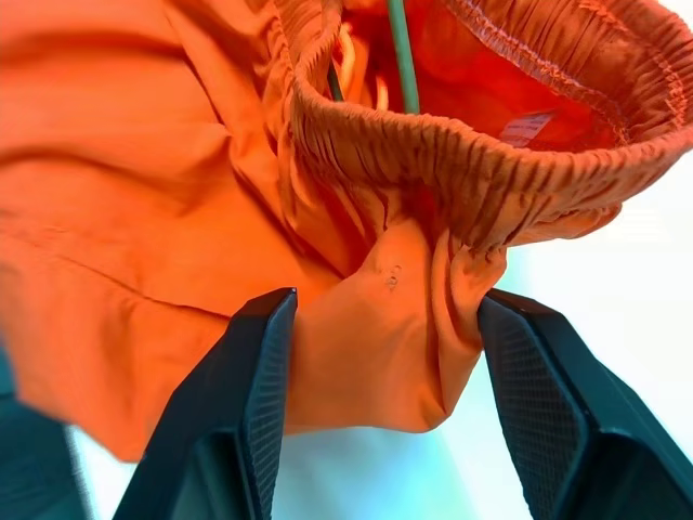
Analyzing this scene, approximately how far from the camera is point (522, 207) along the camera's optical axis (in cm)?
7.7

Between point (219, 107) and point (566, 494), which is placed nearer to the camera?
point (566, 494)

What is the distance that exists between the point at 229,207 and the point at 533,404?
110 millimetres

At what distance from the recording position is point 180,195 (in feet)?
0.463

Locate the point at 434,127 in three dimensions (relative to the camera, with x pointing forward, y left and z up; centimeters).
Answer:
(7.2, -1.6, 2.2)

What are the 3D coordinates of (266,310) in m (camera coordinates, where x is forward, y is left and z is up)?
(0.083, 0.014, -0.010)

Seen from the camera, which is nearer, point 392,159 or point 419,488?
point 392,159

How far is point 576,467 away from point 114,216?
0.134 m

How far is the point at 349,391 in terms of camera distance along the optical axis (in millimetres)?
101

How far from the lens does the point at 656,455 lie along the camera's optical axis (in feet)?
0.184

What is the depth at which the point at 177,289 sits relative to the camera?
0.419ft

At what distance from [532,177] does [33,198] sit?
0.138 m

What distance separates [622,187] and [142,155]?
0.425ft

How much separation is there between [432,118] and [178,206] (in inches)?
3.84

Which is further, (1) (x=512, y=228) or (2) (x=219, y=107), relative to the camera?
(2) (x=219, y=107)

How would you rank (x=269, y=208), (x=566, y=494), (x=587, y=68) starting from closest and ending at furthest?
(x=566, y=494), (x=587, y=68), (x=269, y=208)

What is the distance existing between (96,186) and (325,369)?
0.094 m

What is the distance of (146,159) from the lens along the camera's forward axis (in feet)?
0.444

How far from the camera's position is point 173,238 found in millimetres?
136

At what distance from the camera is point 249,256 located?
13.7 cm

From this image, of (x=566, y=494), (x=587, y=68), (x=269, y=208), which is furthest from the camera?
(x=269, y=208)

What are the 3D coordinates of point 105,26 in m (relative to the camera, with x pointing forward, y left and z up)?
(0.146, 0.081, 0.081)

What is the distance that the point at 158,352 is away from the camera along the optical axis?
0.402 feet
